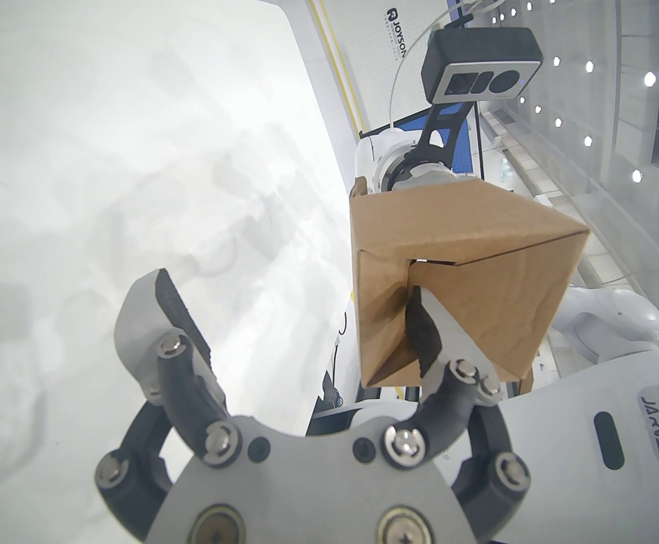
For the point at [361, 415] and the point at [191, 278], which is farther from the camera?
point at [361, 415]
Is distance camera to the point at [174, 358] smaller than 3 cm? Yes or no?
no
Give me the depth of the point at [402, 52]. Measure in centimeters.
209.5
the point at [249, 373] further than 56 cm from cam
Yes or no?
no
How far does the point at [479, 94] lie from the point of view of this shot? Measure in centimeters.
15.9
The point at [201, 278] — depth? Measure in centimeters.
26.2
